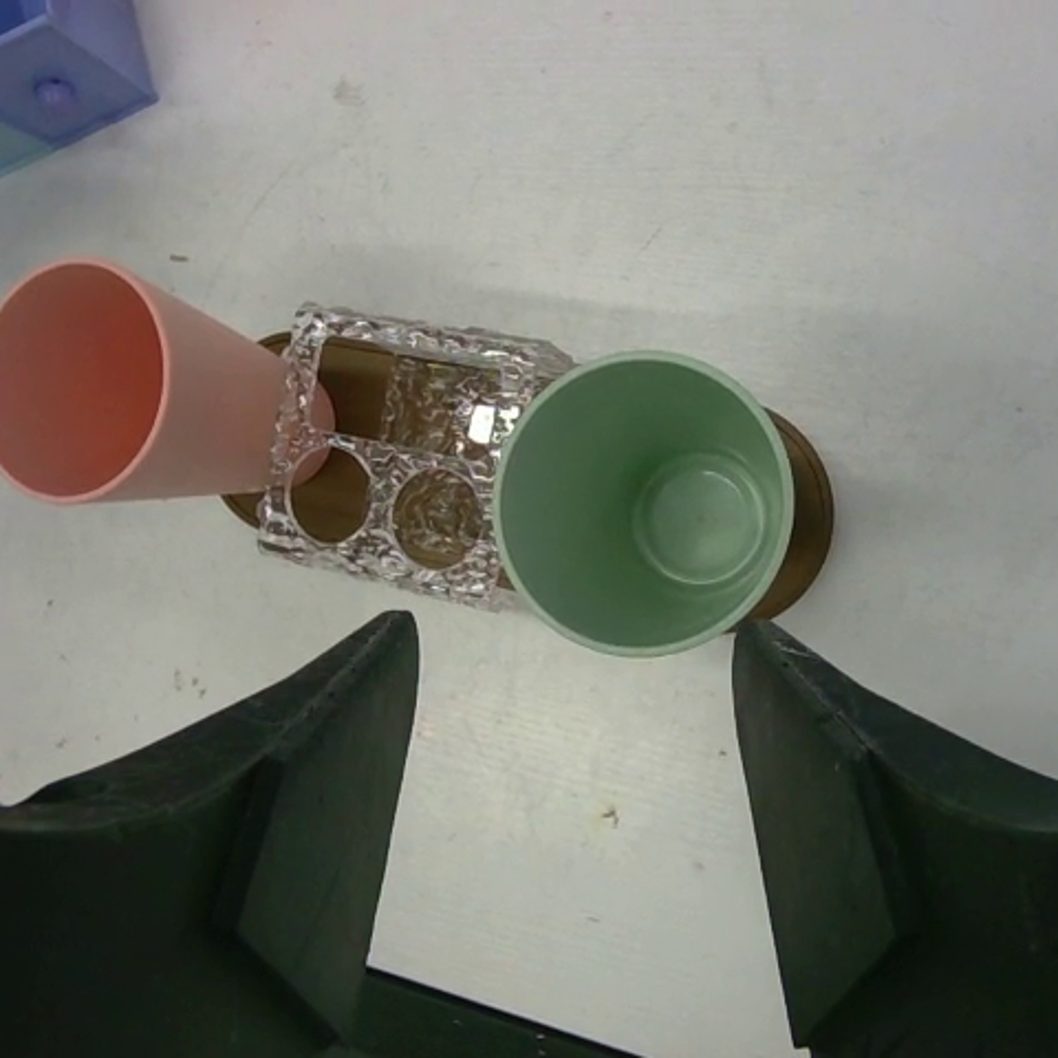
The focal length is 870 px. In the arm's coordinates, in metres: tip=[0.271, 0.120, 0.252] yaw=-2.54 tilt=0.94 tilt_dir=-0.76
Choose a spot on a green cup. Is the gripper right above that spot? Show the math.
Green cup: at (644, 486)
Where the gripper would land: (706, 599)
Gap right in the image ≈ -0.035 m
Gap up in the image ≈ 0.047 m
Image right, in the arm's axes = (cos(yaw), sin(yaw)) = (cos(-2.54), sin(-2.54)) = (-0.824, -0.566)
Image up, in the arm's axes = (-sin(yaw), cos(yaw)) = (0.566, -0.824)
Move = gap right * image right + gap up * image up = -0.035 * (-0.824, -0.566) + 0.047 * (0.566, -0.824) = (0.055, -0.019) m
New position = tip + move = (0.271, 0.120) + (0.055, -0.019) = (0.326, 0.101) m
Length of the move = sqrt(0.055^2 + (-0.019)^2) = 0.058 m
Lined up (within 0.02 m)? 0.058 >= 0.02, so no
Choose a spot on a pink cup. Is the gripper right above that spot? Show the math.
Pink cup: at (115, 395)
Where the gripper would land: (706, 599)
Gap right in the image ≈ -0.246 m
Gap up in the image ≈ 0.083 m
Image right, in the arm's axes = (cos(yaw), sin(yaw)) = (cos(-2.54), sin(-2.54)) = (-0.824, -0.566)
Image up, in the arm's axes = (-sin(yaw), cos(yaw)) = (0.566, -0.824)
Move = gap right * image right + gap up * image up = -0.246 * (-0.824, -0.566) + 0.083 * (0.566, -0.824) = (0.250, 0.071) m
New position = tip + move = (0.271, 0.120) + (0.250, 0.071) = (0.521, 0.191) m
Length of the move = sqrt(0.250^2 + 0.071^2) = 0.260 m
Lined up (within 0.02 m)? 0.260 >= 0.02, so no
